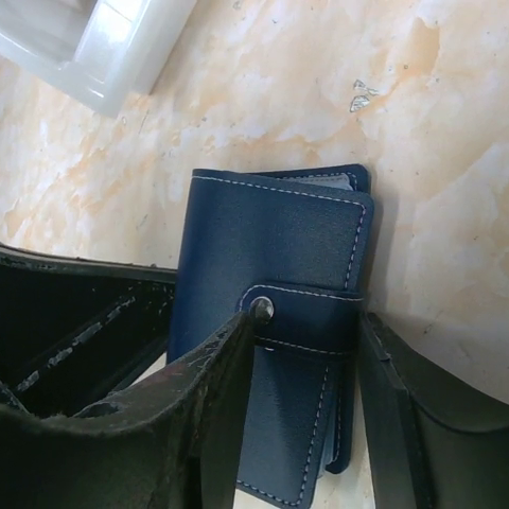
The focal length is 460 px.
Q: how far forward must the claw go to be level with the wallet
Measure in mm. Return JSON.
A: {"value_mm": 29}
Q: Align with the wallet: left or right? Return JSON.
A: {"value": "left"}
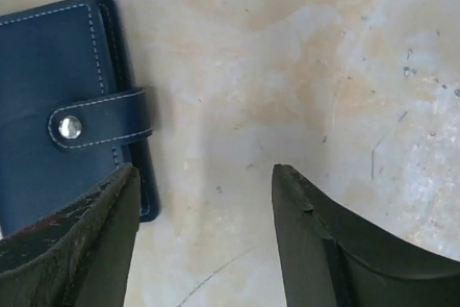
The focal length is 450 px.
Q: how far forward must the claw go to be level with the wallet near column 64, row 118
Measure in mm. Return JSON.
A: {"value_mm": 41}
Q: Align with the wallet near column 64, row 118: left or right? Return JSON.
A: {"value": "left"}
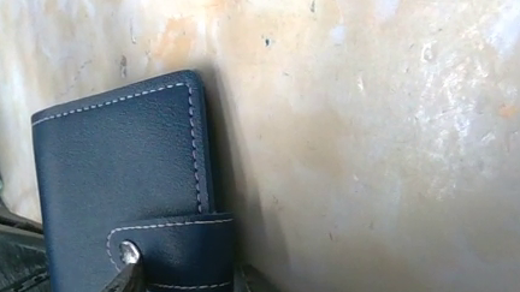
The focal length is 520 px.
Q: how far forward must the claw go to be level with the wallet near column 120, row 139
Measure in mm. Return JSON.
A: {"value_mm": 35}
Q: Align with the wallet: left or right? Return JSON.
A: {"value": "left"}
